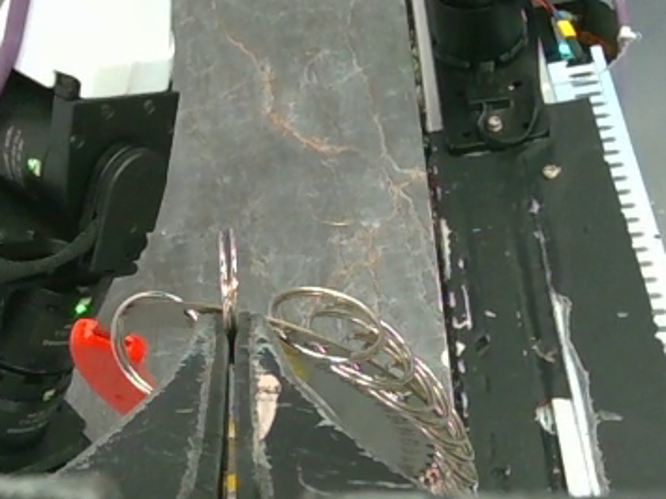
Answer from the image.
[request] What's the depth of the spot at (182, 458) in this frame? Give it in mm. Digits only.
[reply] 83
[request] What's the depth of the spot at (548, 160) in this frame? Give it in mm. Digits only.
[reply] 556
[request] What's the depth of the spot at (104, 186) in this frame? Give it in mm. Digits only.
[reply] 316
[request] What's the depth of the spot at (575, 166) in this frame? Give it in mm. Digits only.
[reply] 549
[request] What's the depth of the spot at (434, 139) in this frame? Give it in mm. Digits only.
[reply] 586
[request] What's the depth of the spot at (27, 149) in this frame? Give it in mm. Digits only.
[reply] 319
